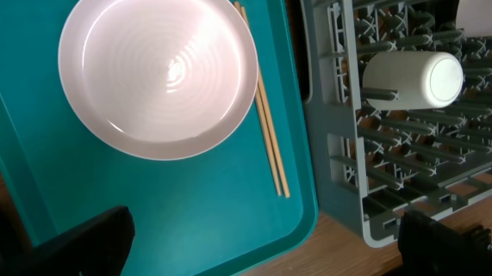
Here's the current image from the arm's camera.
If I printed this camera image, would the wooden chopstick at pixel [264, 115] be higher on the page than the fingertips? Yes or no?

Yes.

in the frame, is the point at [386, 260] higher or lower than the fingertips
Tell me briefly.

In the frame, the point at [386, 260] appears lower than the fingertips.

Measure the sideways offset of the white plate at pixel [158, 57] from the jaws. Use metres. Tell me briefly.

Looks like 0.112 metres left.

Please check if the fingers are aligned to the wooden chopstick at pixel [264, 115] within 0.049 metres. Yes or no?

no

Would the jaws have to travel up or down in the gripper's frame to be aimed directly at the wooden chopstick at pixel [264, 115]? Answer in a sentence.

In the gripper frame, pointing straight at the wooden chopstick at pixel [264, 115] requires the gripper to move down.

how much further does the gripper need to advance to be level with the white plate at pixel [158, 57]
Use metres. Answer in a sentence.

The white plate at pixel [158, 57] is 0.216 metres ahead.

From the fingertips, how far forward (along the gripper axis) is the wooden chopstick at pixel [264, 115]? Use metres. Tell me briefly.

0.238 metres ahead.

